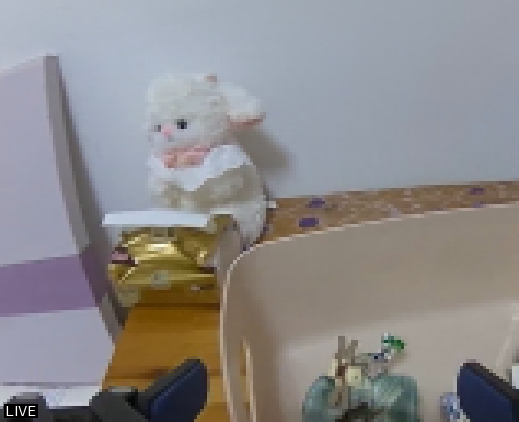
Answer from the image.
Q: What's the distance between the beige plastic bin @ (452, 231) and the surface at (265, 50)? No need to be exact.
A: I'd say 351 millimeters.
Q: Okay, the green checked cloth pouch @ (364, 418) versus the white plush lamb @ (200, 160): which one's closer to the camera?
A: the green checked cloth pouch
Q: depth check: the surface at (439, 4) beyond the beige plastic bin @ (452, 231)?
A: yep
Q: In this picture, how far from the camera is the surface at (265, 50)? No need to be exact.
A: Somewhere near 558 millimeters.
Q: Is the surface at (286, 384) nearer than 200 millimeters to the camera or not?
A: nope
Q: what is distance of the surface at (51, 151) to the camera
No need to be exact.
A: The depth is 561 millimeters.
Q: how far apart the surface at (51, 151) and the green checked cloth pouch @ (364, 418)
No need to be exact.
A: I'd say 518 millimeters.
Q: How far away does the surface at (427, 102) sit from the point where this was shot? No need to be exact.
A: The surface at (427, 102) sits about 573 millimeters away.
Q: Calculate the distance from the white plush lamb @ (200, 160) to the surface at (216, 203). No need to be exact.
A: roughly 54 millimeters
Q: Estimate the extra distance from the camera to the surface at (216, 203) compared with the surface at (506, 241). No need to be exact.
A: I'd say 173 millimeters.
